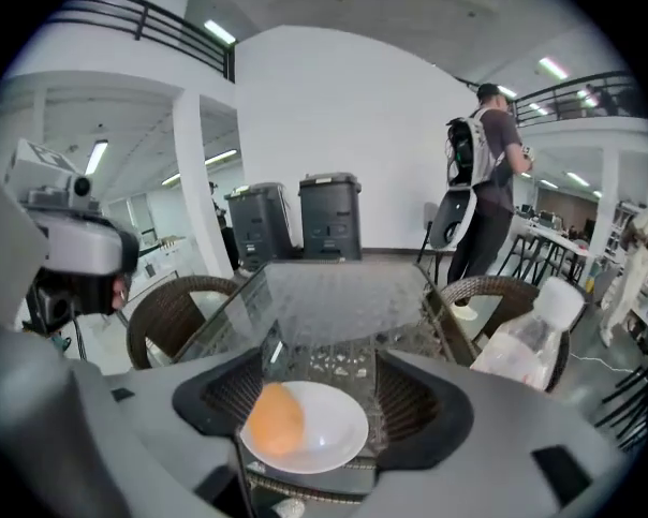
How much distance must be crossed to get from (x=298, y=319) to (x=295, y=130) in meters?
2.232

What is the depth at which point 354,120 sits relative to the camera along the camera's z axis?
1.592 meters

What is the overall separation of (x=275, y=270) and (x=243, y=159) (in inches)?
87.11

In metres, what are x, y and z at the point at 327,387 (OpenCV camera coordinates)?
(0.007, 0.190, 0.200)

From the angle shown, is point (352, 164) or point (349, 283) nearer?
point (349, 283)

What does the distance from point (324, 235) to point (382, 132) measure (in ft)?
4.756

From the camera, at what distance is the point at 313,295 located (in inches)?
18.23

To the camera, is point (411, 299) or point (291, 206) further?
point (291, 206)

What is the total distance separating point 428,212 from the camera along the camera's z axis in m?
1.512

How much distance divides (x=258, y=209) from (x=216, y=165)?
3.759m

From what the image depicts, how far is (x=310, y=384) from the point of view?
0.204m

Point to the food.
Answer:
[273,418]

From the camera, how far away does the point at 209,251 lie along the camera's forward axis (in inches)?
62.76

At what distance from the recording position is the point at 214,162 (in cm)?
359.9

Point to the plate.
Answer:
[336, 446]

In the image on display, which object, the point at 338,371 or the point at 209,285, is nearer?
the point at 338,371

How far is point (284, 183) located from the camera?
6.775 ft

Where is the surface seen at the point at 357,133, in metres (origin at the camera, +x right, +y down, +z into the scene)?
(0.406, -1.500, 1.662)

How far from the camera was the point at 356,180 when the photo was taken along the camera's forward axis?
4.560ft
